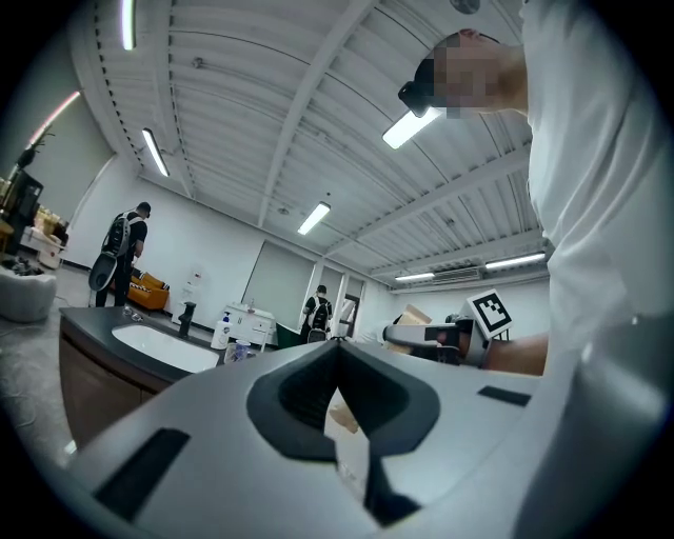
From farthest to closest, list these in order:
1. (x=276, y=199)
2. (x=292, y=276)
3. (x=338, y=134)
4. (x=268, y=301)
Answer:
(x=292, y=276), (x=268, y=301), (x=276, y=199), (x=338, y=134)

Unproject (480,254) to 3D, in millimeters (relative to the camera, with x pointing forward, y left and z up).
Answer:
(2469, -2791, 257)

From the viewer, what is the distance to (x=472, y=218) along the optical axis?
6.672 ft

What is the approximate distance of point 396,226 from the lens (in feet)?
9.166

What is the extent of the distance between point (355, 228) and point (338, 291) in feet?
7.414

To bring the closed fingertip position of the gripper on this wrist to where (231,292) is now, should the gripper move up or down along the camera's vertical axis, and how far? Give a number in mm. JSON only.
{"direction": "down", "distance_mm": 520}

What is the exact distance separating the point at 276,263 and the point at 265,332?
178.1 cm

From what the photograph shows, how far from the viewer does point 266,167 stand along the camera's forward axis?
2.109m

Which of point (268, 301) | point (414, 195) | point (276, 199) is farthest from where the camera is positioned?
point (268, 301)

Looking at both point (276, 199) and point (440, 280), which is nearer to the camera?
point (276, 199)

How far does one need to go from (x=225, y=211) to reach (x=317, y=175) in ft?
8.606

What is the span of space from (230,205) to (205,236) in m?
0.934

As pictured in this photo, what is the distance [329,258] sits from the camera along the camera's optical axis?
459.3 centimetres

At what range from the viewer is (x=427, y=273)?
12.168 feet

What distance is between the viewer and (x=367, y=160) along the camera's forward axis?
171.7 centimetres

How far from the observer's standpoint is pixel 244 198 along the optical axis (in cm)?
294.8

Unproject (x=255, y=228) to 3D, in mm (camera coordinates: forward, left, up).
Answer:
(3829, 2129, 1007)

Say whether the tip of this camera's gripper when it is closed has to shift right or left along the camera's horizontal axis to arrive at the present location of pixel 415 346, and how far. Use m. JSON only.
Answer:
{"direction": "right", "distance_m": 0.098}

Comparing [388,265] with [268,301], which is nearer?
[268,301]

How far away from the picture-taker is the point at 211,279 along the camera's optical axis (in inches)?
120.29

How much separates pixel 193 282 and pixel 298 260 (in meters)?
2.628

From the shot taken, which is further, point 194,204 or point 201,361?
point 194,204

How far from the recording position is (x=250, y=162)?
203.5cm

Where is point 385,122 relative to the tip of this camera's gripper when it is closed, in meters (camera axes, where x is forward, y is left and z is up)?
(1.115, -0.481, 1.503)

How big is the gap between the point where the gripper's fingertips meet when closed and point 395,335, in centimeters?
13.0

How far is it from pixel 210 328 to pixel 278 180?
11.123 ft

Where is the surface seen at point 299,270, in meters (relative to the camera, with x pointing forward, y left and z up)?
(4.327, 1.034, -0.072)
